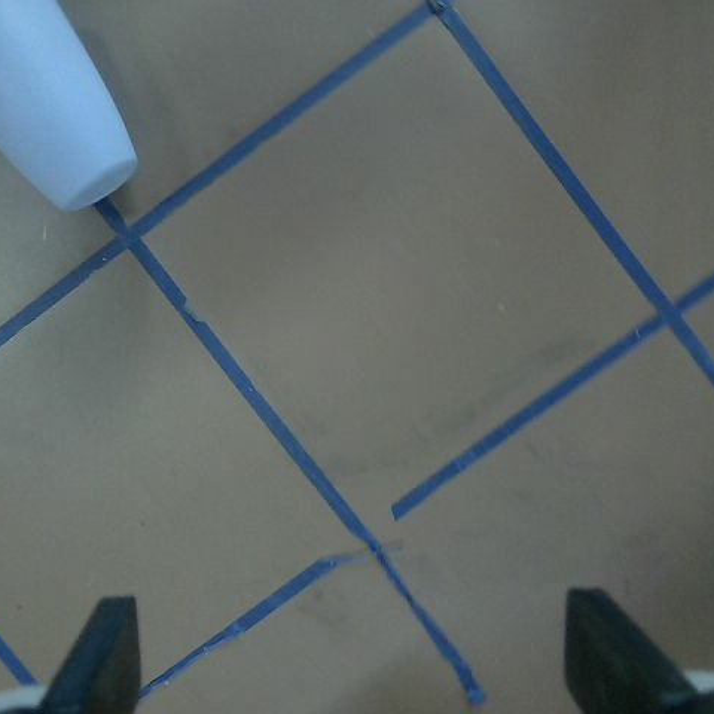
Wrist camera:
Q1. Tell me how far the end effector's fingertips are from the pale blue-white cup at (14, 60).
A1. Right now, the pale blue-white cup at (14, 60) is 33.2 cm from the gripper tips.

